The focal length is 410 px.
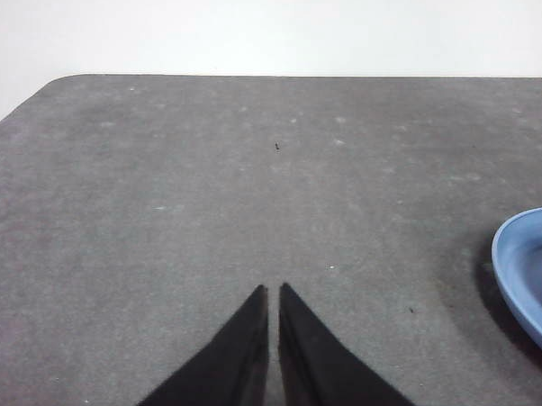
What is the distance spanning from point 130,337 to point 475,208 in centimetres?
31.6

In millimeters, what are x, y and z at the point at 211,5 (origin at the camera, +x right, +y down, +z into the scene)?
(-95, -313, 648)

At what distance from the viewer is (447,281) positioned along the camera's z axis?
0.301 metres

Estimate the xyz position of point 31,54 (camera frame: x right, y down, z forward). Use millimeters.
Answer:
(-389, -241, 666)

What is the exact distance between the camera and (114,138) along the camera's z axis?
49.2 centimetres

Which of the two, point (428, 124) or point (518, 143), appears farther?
point (428, 124)

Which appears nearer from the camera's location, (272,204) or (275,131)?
(272,204)

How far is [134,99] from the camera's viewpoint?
0.604 metres

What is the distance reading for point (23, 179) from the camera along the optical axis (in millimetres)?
408

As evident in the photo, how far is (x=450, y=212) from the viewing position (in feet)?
1.233

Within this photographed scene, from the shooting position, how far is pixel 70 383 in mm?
228

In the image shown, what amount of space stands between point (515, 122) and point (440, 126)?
0.363ft

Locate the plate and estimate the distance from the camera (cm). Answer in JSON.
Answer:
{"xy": [524, 270], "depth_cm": 31.0}

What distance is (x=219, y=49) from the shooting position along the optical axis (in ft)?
2.255

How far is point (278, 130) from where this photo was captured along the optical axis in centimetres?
52.2

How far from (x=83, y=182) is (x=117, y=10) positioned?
1.223ft

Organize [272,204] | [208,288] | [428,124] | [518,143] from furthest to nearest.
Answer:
[428,124] → [518,143] → [272,204] → [208,288]

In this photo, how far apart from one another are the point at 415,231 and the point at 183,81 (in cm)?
48.2
